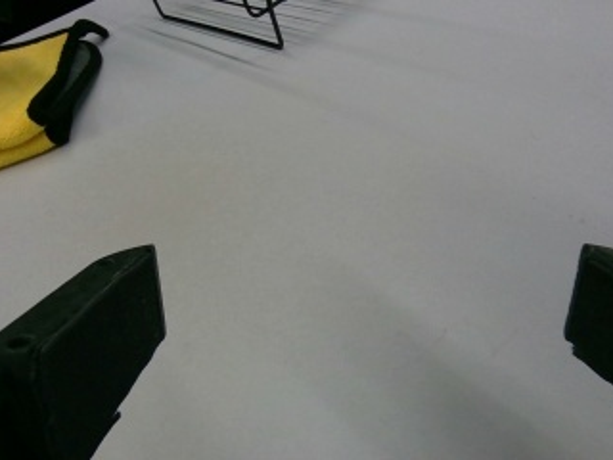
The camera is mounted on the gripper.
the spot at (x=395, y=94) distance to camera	26.5 cm
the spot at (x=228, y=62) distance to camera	35.1 cm
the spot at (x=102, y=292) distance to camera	7.2 cm
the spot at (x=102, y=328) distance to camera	7.2 cm
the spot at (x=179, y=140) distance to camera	28.9 cm
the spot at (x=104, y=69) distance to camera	40.1 cm
